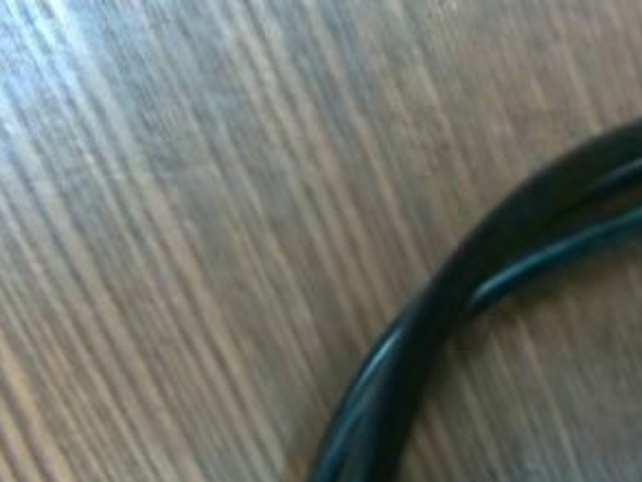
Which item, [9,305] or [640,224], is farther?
[9,305]

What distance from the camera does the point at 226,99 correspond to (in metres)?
0.087

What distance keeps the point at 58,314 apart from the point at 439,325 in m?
0.052

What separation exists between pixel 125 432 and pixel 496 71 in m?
0.068

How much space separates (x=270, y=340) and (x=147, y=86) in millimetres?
35

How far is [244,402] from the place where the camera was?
95 millimetres

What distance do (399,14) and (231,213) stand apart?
3.1 cm

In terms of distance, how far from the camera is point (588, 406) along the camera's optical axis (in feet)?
0.283

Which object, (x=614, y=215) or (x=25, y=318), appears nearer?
(x=614, y=215)

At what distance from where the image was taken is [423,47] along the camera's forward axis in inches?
3.22

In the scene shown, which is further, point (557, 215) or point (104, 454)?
point (104, 454)

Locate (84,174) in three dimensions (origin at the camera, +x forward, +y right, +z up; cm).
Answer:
(9.2, -3.0, 0.8)

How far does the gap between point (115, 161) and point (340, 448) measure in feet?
0.153

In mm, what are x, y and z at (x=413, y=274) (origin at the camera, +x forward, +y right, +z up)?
(87, 11, -4)

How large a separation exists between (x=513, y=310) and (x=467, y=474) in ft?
0.077

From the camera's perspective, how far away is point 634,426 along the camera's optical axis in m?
0.086

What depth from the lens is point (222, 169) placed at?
89mm

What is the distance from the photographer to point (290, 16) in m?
0.084

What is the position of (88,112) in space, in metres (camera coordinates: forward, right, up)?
(0.090, -0.029, 0.016)

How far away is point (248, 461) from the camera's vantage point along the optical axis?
96 millimetres

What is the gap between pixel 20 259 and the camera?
9.6cm
